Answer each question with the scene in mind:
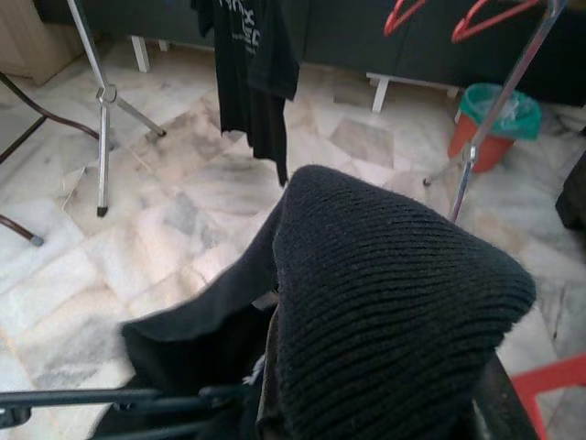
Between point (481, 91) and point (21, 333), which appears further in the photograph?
point (481, 91)

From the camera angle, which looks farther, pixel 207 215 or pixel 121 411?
pixel 207 215

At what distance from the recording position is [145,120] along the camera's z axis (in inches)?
50.04

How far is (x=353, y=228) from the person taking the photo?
66mm

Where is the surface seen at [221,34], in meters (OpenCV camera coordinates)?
(-0.190, -0.463, 0.947)

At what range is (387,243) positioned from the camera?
2.56 inches

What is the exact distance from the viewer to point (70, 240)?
1.07 meters

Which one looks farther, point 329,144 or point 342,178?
point 329,144

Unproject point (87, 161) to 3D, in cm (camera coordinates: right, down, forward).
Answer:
(-72.9, -18.5, 128.8)

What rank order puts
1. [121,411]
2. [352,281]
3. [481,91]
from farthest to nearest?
[481,91] > [121,411] > [352,281]

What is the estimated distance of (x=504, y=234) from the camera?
1.26 m

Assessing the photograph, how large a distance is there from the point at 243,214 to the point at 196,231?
0.518 feet

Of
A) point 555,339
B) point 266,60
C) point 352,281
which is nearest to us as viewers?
point 352,281

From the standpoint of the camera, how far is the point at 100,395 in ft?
0.51

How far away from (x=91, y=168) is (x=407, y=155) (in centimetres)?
118.2

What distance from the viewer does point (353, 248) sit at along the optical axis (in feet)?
0.21

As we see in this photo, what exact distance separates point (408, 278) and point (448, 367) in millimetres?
20

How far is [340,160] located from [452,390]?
1.39 metres

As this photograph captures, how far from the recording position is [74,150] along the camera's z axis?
4.327 ft

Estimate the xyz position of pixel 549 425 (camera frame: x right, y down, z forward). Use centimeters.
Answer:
(60.8, 50.5, 88.2)

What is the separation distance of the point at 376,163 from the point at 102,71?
97.2 cm

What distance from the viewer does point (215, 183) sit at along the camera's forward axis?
4.208ft

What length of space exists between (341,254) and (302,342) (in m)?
0.02
